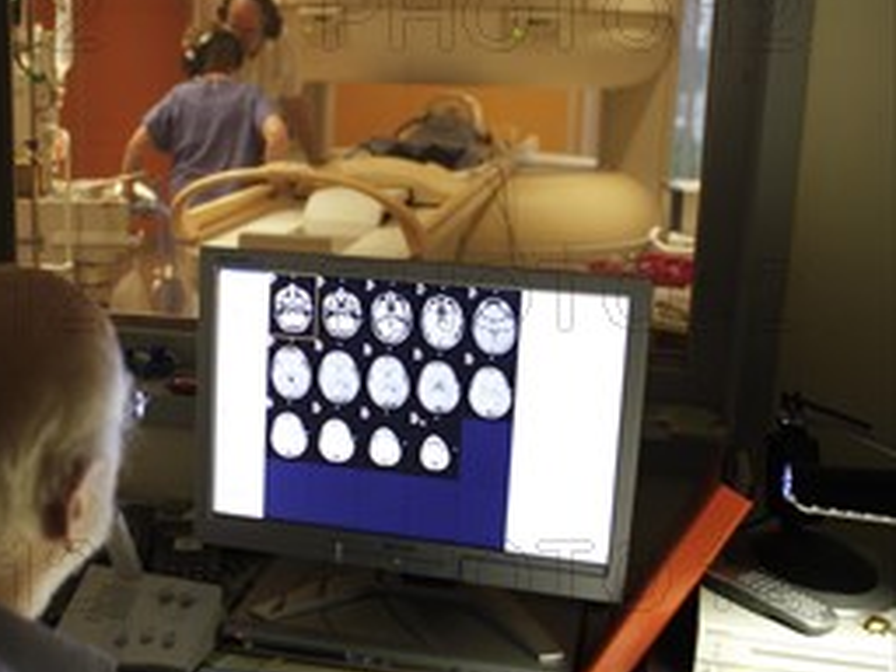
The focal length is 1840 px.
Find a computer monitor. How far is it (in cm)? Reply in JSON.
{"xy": [421, 418], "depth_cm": 196.6}
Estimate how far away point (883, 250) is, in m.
2.076
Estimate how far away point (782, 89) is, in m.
2.047
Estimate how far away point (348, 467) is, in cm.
200.7
